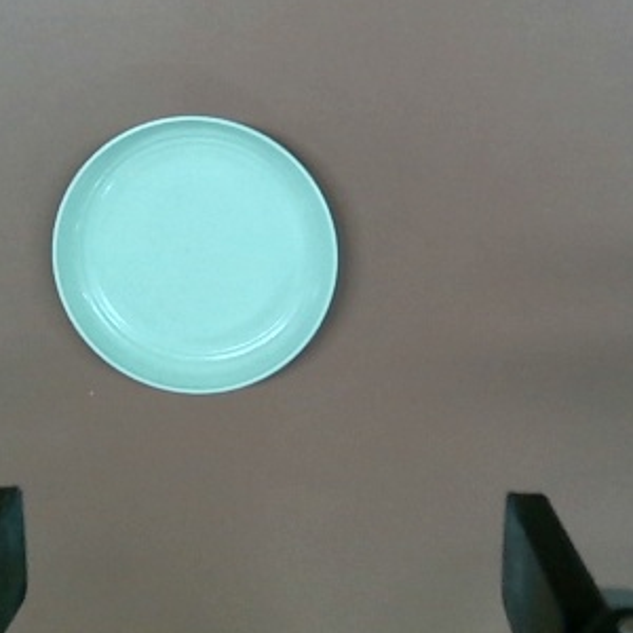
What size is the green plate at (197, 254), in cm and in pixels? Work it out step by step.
Physical size ≈ 20.1 cm
Opposite edges: (51, 255), (338, 255)
Size in pixels = 338 − 51 = 287 px
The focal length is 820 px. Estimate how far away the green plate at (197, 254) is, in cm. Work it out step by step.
Depth = focal length × physical size / size in pixels = 820 × 20.1 / 287 = 57.4 cm
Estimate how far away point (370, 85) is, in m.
0.572
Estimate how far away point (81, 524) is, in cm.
63.7
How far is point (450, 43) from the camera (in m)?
0.567
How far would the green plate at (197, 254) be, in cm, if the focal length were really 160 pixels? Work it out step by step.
Depth = focal length × physical size / size in pixels = 160 × 20.1 / 287 = 11.2 cm
